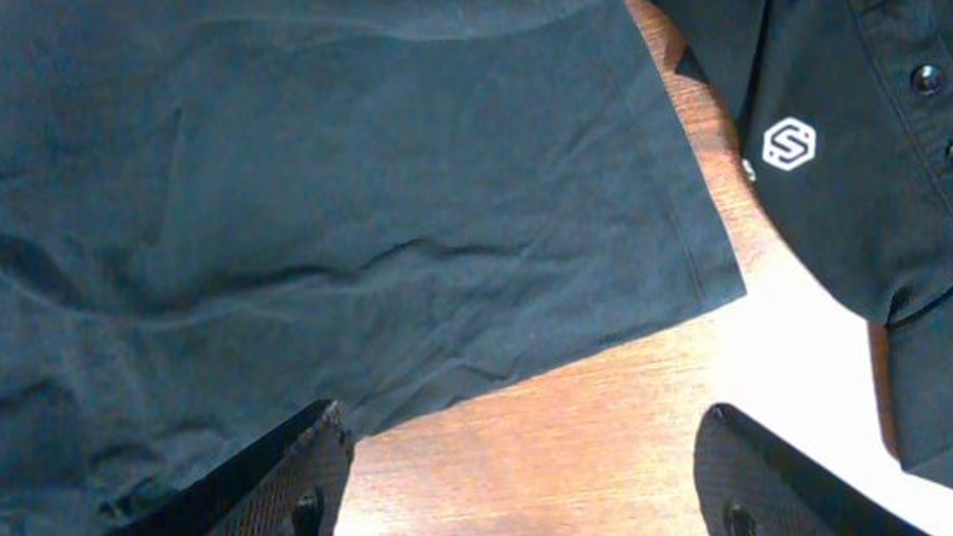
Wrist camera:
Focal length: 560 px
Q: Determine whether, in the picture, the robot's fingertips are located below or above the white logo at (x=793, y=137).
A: Below.
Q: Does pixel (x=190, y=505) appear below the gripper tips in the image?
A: Yes.
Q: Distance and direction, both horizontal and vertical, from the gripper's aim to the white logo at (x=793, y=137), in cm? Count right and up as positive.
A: +12.3, +0.2
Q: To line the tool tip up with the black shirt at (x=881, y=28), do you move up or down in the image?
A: up
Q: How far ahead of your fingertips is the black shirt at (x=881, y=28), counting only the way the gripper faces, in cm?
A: 17.6
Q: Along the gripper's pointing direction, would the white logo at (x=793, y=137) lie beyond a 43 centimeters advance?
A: No.
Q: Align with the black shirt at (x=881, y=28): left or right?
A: right
